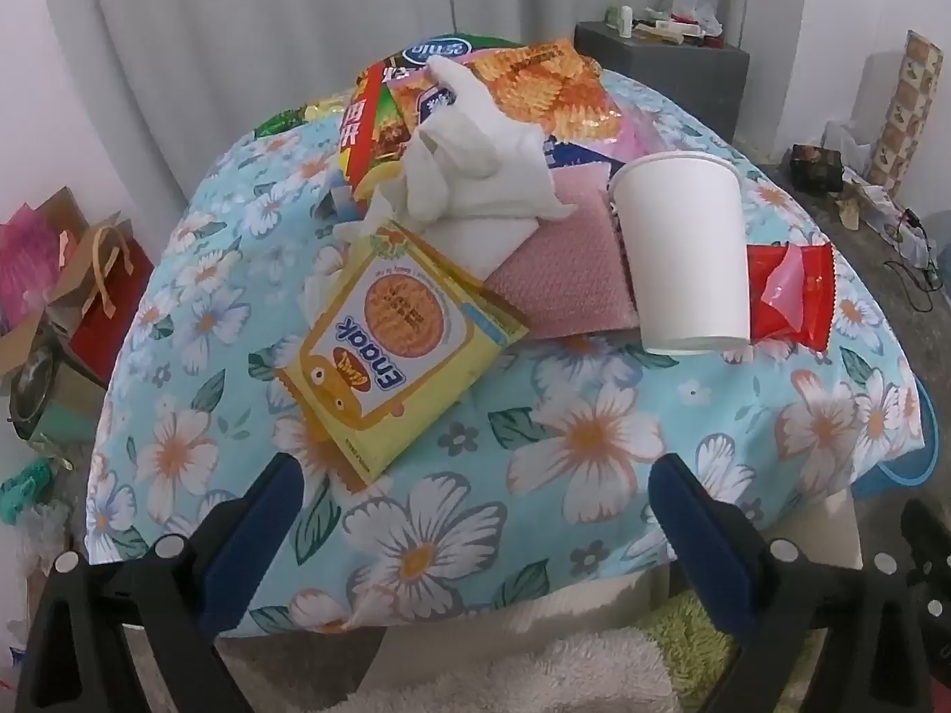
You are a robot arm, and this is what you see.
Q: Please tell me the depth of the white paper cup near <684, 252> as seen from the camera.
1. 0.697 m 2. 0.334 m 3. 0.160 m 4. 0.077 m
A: 3
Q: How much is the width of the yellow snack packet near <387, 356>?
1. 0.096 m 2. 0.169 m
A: 1
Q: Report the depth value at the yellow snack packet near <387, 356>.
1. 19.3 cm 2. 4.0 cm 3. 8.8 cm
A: 1
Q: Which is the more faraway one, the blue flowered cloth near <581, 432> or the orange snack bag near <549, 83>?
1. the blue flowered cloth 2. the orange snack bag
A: 2
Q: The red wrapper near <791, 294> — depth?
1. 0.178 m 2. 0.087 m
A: 1
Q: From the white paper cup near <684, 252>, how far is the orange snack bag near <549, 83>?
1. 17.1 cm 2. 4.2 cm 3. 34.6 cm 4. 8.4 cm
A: 1
